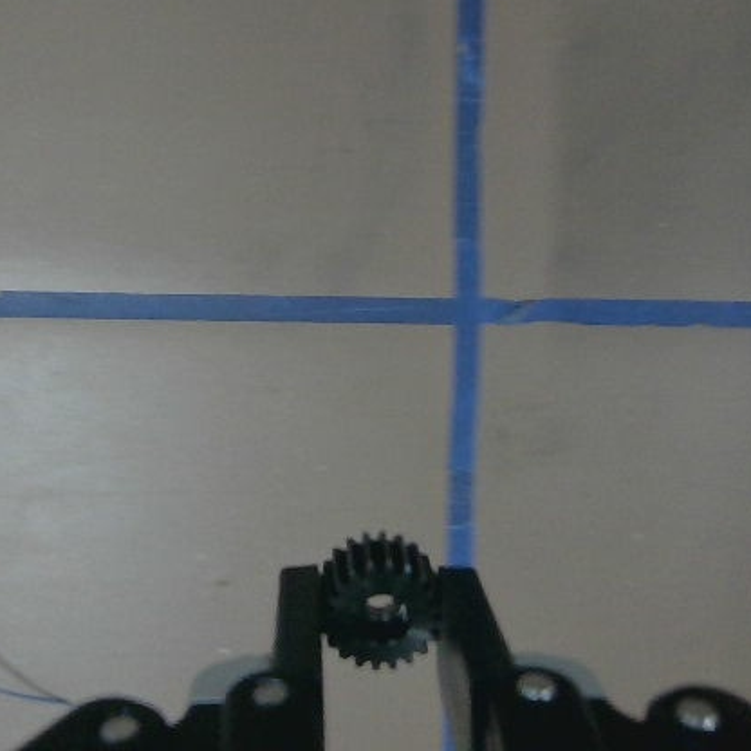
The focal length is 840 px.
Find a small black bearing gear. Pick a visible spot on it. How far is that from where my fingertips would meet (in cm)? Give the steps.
Where the fingertips would meet: pixel (377, 620), depth ≈ 16.0 cm
Small black bearing gear: pixel (381, 605), depth ≈ 15.9 cm
Ahead = object depth − fingertip depth = 15.9 − 16.0 = -0.1 cm
Right of the fingertips ≈ 0.1 cm
Down from the fingertips ≈ -0.3 cm
Total distance = √(ahead² + right² + down²) = √((-0.1)² + 0.1² + (-0.3)²) = 0.3 cm
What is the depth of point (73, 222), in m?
0.310
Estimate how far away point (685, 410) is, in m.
0.319
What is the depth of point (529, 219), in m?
0.308
